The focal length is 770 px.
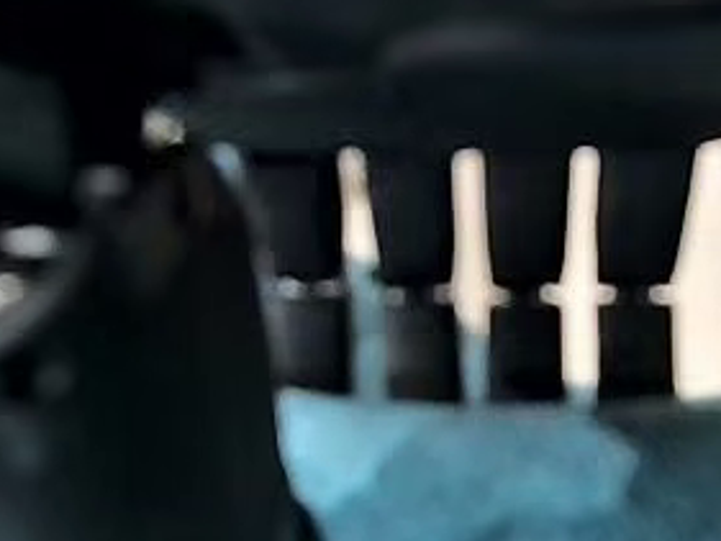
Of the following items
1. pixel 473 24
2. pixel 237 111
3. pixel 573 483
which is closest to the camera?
pixel 473 24

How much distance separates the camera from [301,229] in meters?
0.145

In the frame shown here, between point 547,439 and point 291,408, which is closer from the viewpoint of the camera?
point 547,439

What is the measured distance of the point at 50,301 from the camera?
0.068 m

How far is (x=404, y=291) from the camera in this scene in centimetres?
15.7

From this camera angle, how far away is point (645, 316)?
0.135 m

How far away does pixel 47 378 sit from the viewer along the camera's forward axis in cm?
7.0

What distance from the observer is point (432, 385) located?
15.7 cm

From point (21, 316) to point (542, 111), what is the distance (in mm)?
50

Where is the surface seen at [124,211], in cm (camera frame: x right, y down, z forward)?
(-2.0, -0.5, 7.3)

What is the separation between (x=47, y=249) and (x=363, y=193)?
82mm

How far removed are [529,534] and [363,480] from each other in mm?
28

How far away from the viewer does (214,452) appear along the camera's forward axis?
0.284ft

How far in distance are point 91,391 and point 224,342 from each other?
0.016 meters

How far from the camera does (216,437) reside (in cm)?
8.7

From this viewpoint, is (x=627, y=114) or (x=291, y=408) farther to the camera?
(x=291, y=408)

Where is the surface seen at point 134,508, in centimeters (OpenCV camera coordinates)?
(-2.2, 2.4, 8.1)

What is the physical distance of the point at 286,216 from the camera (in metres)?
0.143

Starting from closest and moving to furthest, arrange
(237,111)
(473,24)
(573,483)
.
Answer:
(473,24)
(237,111)
(573,483)

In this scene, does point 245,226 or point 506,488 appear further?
point 506,488

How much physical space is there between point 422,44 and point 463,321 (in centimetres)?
10.3

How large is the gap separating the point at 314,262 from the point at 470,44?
3.53 inches

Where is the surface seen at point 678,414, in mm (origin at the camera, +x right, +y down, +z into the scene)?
(45, 21, 104)
